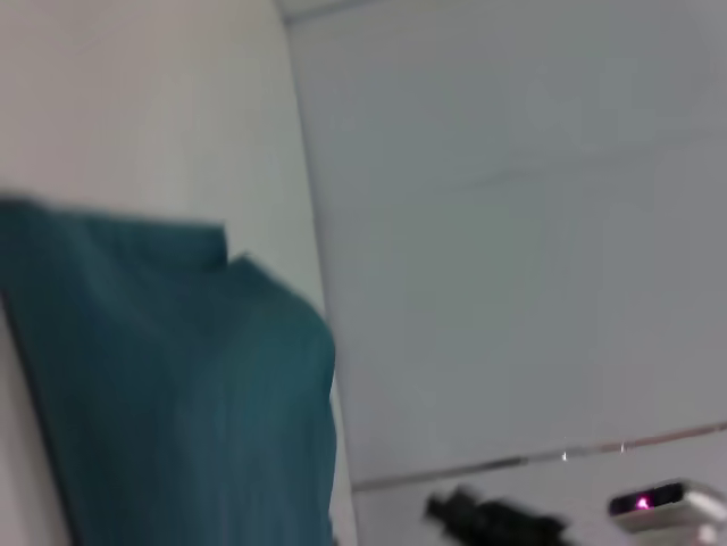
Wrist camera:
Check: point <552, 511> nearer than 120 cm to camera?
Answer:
yes
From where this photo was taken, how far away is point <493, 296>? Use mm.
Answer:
The camera is separated from point <493, 296> by 867 mm.
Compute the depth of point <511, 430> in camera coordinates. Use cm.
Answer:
The camera sees point <511, 430> at a depth of 80.2 cm.
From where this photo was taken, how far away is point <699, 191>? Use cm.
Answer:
Point <699, 191> lies at roughly 85.0 cm from the camera.
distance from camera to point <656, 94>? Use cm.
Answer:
Relative to the camera, point <656, 94> sits at a depth of 91.2 cm.
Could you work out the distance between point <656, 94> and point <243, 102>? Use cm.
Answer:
Point <656, 94> and point <243, 102> sit about 54.8 cm from each other.
